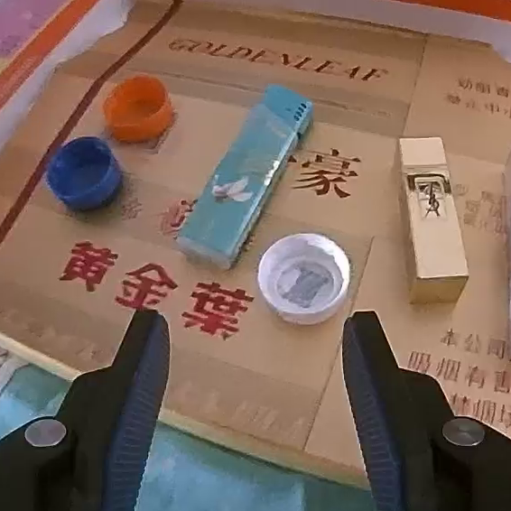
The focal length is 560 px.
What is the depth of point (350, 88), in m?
0.258
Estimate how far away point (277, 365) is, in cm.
17.7
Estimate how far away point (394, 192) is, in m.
0.213
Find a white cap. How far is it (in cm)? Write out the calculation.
Position in the image: (302, 274)
Edge pixels: (257, 278), (349, 278)
Span in pixels = 349 − 257 = 92 px
Actual span ≈ 3.1 cm
Distance from the camera = focal length × actual span ÷ span in pixels = 560 × 3.1 ÷ 92 = 18.9 cm
